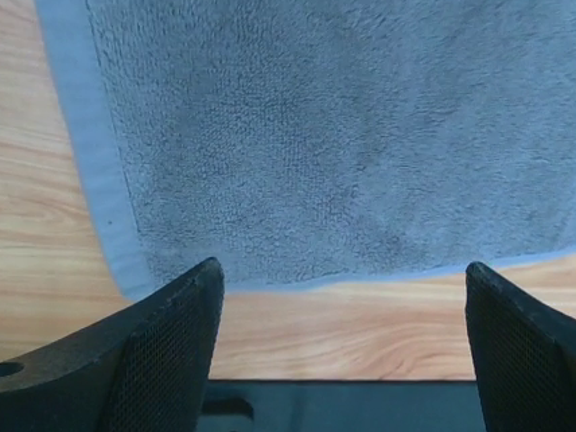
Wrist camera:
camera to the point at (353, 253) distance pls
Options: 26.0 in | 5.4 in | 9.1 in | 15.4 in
9.1 in
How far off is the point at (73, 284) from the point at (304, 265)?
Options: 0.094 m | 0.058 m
0.094 m
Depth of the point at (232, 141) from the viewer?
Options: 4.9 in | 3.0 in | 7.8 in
7.8 in
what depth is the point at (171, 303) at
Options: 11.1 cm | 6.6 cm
11.1 cm
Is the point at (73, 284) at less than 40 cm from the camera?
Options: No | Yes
Yes
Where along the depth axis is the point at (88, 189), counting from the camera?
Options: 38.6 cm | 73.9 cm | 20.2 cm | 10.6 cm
20.2 cm
